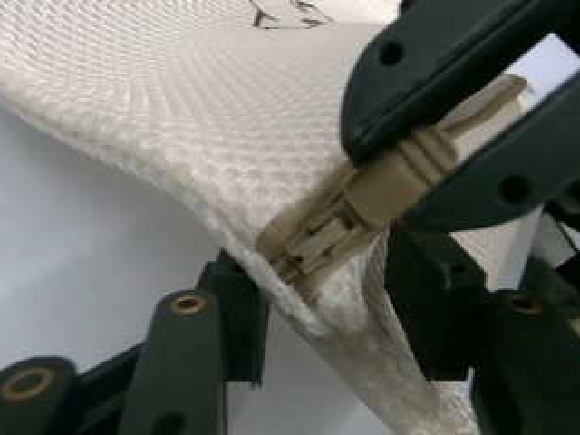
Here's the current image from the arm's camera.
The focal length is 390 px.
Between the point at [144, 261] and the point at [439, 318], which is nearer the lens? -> point at [439, 318]
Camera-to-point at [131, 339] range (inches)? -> 3.8
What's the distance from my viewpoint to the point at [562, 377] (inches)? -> 1.7
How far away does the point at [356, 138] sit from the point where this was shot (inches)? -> 1.9
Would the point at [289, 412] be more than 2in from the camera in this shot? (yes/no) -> Yes.
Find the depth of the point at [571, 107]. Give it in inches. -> 1.6
